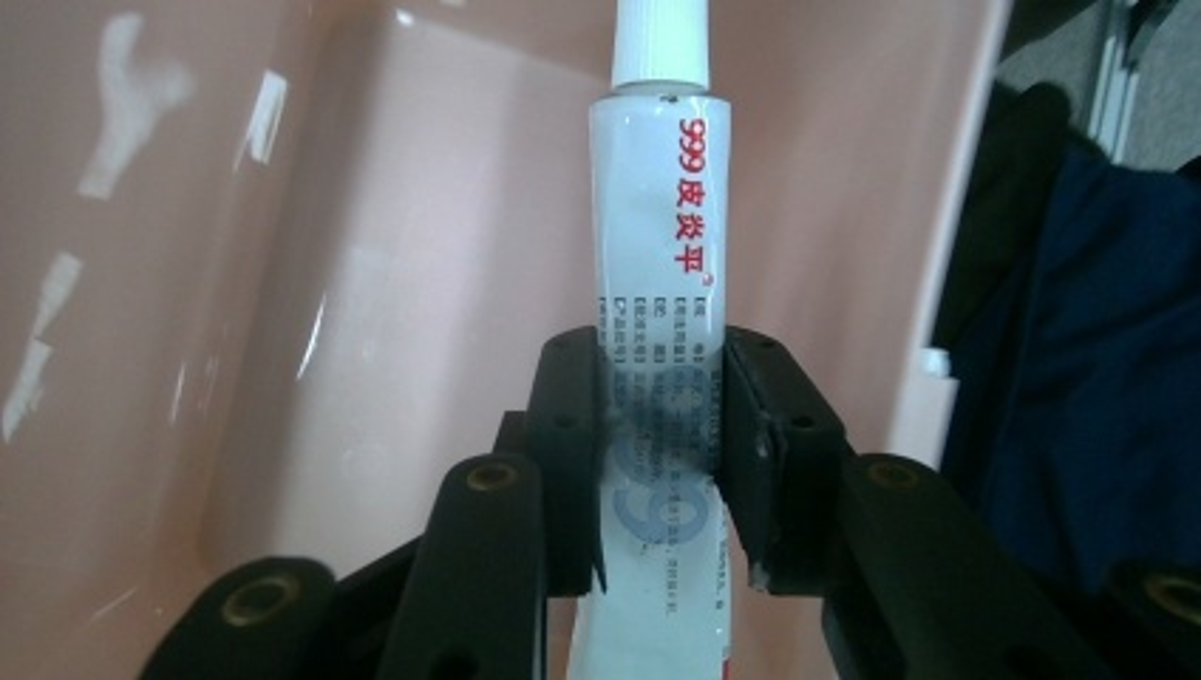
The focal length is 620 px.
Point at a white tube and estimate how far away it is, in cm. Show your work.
Pixel: (655, 270)
Edges: (599, 339), (723, 339)
Apparent size = 723 - 599 = 124 px
True size ~ 1.9 cm
Distance from the camera = focal length * true size / apparent size = 620 * 1.9 / 124 = 9.5 cm
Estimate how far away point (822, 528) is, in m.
0.08
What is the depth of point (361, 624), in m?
0.06
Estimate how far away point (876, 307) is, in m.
0.13
